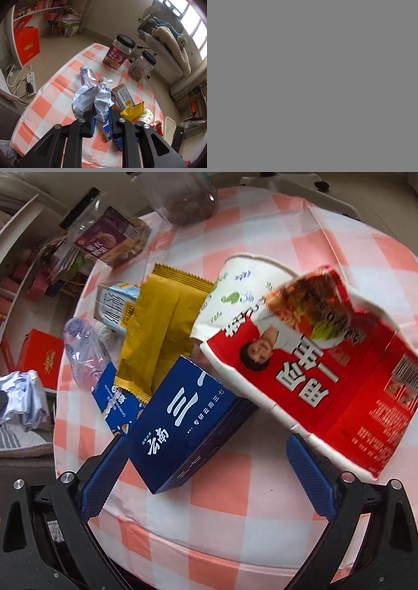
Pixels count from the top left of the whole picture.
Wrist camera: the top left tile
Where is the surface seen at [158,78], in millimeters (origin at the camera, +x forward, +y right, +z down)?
(1208, 1046, -121)

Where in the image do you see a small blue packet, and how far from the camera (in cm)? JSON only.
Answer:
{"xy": [107, 132], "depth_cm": 21.2}

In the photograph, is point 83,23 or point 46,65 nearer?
point 46,65

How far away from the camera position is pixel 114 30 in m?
0.971

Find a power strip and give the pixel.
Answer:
(32,82)

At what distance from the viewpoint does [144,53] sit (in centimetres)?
33.0

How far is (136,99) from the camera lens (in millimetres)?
355

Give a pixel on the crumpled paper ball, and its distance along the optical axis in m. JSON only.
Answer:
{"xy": [93, 98], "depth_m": 0.110}

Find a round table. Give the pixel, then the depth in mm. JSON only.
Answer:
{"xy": [54, 103], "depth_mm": 218}

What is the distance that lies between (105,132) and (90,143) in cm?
5.6

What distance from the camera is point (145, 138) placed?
0.163ft

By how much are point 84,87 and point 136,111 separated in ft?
0.712

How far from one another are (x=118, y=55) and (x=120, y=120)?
1.065 feet

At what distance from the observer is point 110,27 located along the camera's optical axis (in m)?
0.949

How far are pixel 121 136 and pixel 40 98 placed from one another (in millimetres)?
259

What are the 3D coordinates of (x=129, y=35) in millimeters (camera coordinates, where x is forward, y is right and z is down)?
(956, 402, -740)

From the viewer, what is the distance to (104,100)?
10.3cm

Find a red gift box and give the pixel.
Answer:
[27,45]

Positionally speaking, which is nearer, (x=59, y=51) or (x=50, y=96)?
(x=50, y=96)

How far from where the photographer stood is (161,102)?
87.8 centimetres

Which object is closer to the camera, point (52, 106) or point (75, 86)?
point (52, 106)

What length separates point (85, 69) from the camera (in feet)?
0.921
